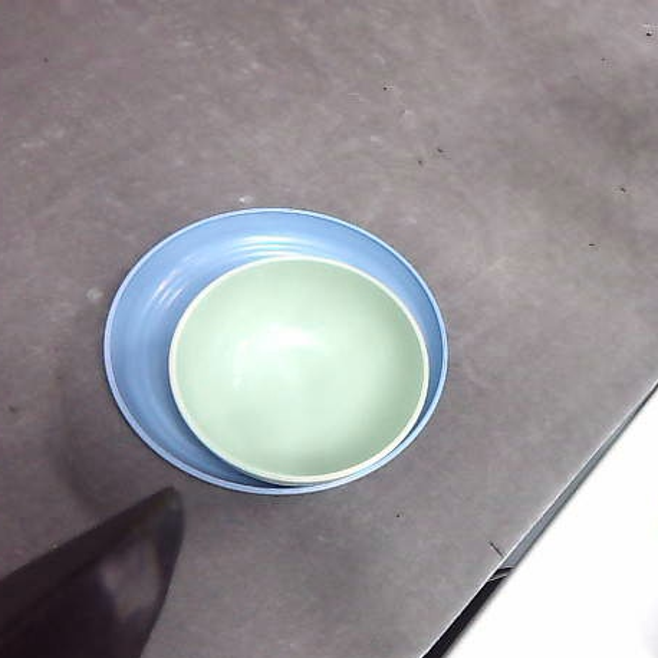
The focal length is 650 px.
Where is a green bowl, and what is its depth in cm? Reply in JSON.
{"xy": [299, 362], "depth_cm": 41.1}
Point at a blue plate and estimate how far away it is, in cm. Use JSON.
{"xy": [184, 262], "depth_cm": 41.9}
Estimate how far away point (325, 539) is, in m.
0.362
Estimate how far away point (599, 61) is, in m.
0.671
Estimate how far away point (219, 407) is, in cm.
37.7
